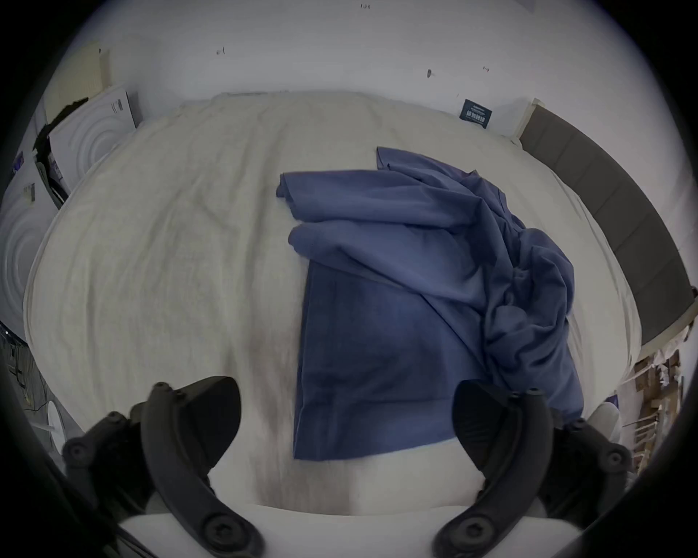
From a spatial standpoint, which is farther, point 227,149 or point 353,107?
point 353,107

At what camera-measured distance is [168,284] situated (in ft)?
0.46

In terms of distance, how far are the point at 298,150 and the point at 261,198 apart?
4.72 inches

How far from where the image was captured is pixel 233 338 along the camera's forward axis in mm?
130

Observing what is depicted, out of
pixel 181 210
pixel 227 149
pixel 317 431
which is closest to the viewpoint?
pixel 317 431

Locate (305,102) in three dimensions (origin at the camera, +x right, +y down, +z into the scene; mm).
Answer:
(-127, -520, 451)

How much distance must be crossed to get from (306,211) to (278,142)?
192 millimetres

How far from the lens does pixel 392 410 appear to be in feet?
0.39

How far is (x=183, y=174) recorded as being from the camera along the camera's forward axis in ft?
0.72

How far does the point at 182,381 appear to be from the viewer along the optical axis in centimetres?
10.6

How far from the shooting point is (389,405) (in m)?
0.12

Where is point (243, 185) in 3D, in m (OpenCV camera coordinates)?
(-0.126, -0.114, 0.211)

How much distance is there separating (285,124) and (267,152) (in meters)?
0.14

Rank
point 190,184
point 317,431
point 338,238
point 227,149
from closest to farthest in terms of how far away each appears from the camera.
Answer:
point 317,431 → point 338,238 → point 190,184 → point 227,149

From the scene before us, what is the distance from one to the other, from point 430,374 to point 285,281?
0.13m

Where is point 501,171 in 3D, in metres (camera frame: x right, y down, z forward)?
(0.364, -0.261, 0.362)

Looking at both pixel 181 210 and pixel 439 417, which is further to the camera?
pixel 181 210

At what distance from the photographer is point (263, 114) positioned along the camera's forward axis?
360 mm

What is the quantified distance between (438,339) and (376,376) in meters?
0.06

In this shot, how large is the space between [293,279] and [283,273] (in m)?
0.01

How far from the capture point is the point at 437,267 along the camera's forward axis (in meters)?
0.18

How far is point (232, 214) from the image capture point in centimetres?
18.7

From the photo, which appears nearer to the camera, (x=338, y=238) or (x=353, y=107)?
(x=338, y=238)
